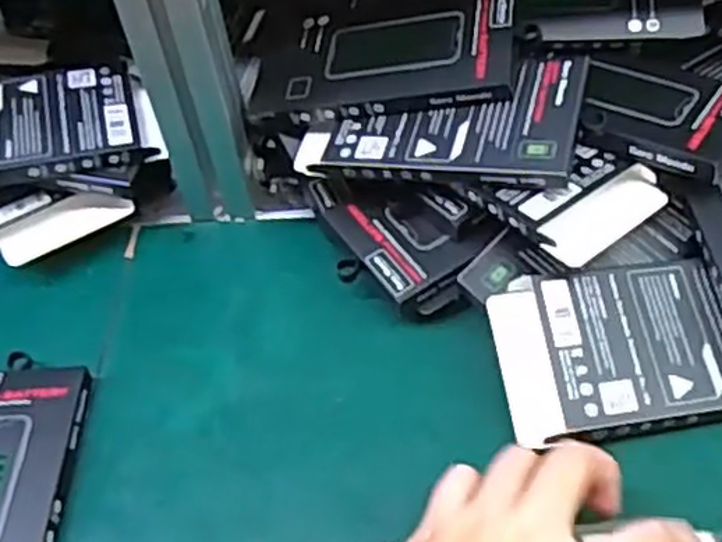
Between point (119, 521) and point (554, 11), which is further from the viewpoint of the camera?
point (554, 11)

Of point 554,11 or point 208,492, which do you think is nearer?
point 208,492

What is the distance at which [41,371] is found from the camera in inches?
18.63

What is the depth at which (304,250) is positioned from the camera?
1.706 ft

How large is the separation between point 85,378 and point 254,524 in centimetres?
11.9

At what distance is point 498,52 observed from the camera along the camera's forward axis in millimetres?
459

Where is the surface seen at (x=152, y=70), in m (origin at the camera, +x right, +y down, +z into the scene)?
(-0.107, -0.104, 0.454)

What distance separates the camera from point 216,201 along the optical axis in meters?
0.533

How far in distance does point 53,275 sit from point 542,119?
29.1 centimetres

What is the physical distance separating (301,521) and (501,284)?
148mm

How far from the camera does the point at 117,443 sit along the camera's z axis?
44.5 centimetres

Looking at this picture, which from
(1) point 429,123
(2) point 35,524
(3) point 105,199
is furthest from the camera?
(3) point 105,199

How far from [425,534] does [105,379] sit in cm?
19.5

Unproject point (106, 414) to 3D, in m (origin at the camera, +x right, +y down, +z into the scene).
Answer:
(-0.127, 0.071, 0.458)

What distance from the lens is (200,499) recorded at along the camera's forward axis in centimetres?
42.6

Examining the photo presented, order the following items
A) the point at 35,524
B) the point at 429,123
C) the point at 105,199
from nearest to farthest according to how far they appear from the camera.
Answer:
1. the point at 35,524
2. the point at 429,123
3. the point at 105,199

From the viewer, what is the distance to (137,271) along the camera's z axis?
0.524 m

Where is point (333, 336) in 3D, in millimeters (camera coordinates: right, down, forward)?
(-14, 34, 478)

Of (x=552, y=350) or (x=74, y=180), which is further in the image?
(x=74, y=180)

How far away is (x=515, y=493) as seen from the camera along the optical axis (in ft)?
1.201

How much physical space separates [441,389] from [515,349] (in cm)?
4.6

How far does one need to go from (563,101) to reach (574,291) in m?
0.097

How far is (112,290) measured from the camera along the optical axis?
20.30 inches
